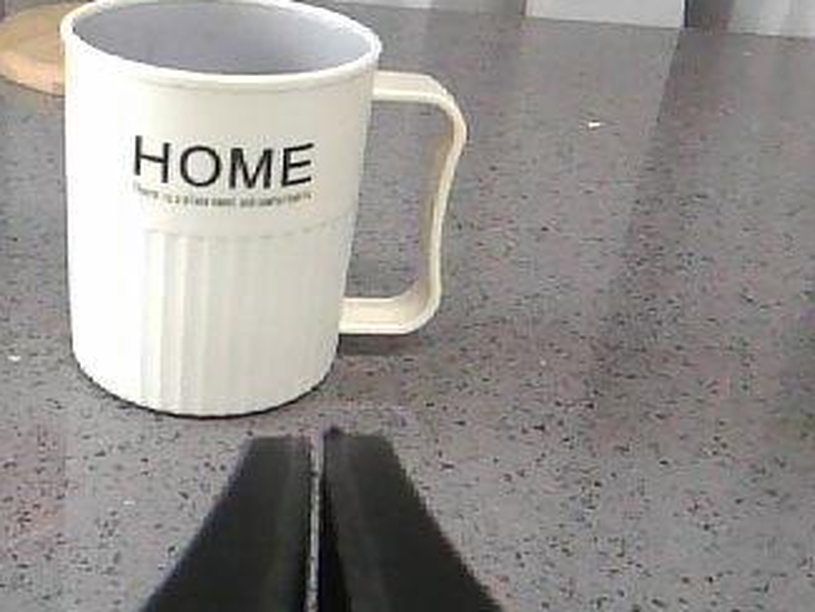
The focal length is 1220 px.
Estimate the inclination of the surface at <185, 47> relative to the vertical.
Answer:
approximately 5°
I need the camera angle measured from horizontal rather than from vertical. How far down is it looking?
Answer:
approximately 28°
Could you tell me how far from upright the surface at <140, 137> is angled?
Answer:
approximately 0°
